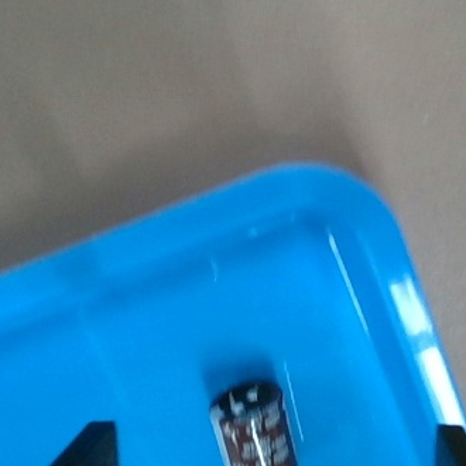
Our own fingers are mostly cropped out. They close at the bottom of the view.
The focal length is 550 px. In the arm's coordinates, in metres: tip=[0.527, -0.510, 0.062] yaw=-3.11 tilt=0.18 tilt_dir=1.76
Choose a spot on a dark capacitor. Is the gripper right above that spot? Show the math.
Dark capacitor: pixel (257, 452)
Going straight down, the gripper lands at: (281, 356)
Gap right in the image ≈ -0.010 m
Gap up in the image ≈ -0.026 m
Image right, in the arm's axes = (cos(yaw), sin(yaw)) = (cos(-3.11), sin(-3.11)) = (-1.000, -0.032)
Image up, in the arm's axes = (-sin(yaw), cos(yaw)) = (0.032, -1.000)
Move = gap right × image right + gap up × image up = -0.010 × (-1.000, -0.032) + (-0.026) × (0.032, -1.000) = (0.009, 0.026) m
Target = tip + move = (0.527, -0.510) + (0.009, 0.026) = (0.536, -0.484) m
Distance to move = √(0.009² + 0.026²) = 0.028 m
Lined up (within 0.02 m)? 0.028 ≥ 0.02, so no
